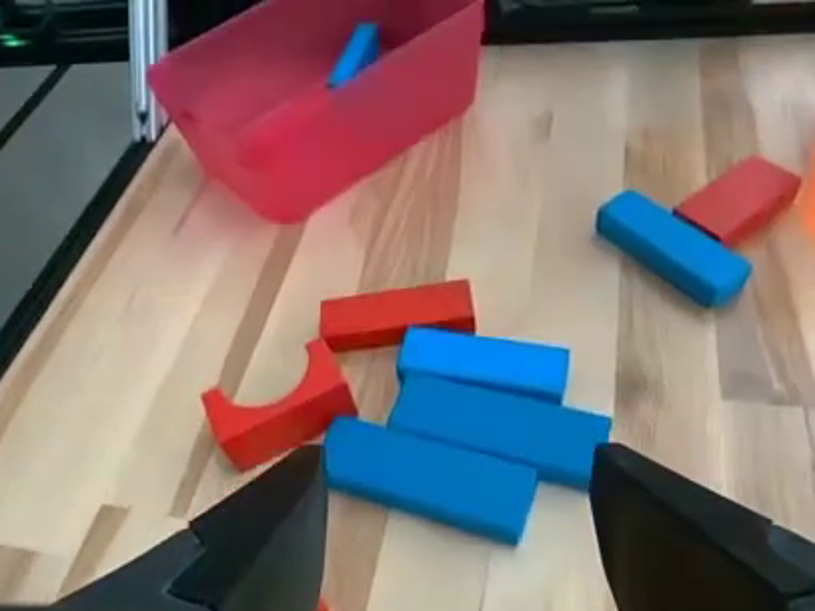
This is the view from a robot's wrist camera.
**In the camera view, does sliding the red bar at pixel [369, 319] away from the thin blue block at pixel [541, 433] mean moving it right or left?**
left

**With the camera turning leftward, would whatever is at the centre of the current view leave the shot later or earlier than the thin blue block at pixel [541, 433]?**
later

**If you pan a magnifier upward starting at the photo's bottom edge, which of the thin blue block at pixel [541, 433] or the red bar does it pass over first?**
the thin blue block

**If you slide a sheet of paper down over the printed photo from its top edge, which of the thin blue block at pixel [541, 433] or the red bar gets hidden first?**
the red bar

